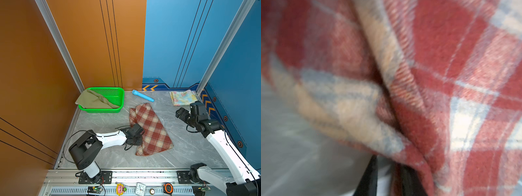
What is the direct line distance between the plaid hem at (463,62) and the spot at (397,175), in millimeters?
93 mm

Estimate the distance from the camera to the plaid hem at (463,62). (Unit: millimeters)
81 mm

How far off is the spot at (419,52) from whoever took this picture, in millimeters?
65 mm

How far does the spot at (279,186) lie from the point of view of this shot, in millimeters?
81 mm

